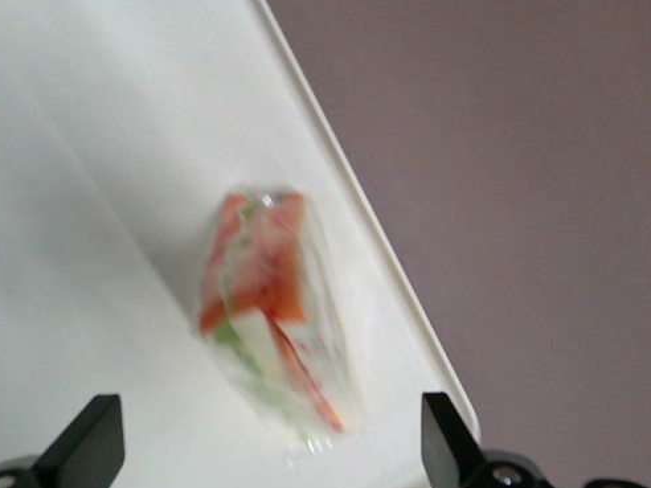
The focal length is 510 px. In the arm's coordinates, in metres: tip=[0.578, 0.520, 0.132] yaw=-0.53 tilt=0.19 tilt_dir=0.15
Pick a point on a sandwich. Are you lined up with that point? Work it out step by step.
Sandwich: pixel (270, 315)
Going straight down, the gripper lands at: (265, 343)
Gap right in the picture ≈ 0.003 m
Gap up in the picture ≈ 0.013 m
Picture right, in the arm's axes = (cos(yaw), sin(yaw)) = (cos(-0.53), sin(-0.53)) = (0.863, -0.506)
Picture up, in the arm's axes = (-sin(yaw), cos(yaw)) = (0.506, 0.863)
Move = gap right × picture right + gap up × picture up = 0.003 × (0.863, -0.506) + 0.013 × (0.506, 0.863) = (0.009, 0.010) m
Target = tip + move = (0.578, 0.520) + (0.009, 0.010) = (0.587, 0.530) m
Length of the move = √(0.009² + 0.010²) = 0.013 m
Lined up (within 0.02 m)? 0.013 < 0.02, so yes
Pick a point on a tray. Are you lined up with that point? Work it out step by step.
Tray: pixel (39, 168)
Going straight down, the gripper lands at: (265, 343)
Gap right in the picture ≈ -0.116 m
Gap up in the picture ≈ 0.084 m
Picture right, in the arm's axes = (cos(yaw), sin(yaw)) = (cos(-0.53), sin(-0.53)) = (0.863, -0.506)
Picture up, in the arm's axes = (-sin(yaw), cos(yaw)) = (0.506, 0.863)
Move = gap right × picture right + gap up × picture up = -0.116 × (0.863, -0.506) + 0.084 × (0.506, 0.863) = (-0.058, 0.131) m
Target = tip + move = (0.578, 0.520) + (-0.058, 0.131) = (0.520, 0.651) m
Length of the move = √((-0.058)² + 0.131²) = 0.143 m
Lined up (within 0.02 m)? 0.143 ≥ 0.02, so no
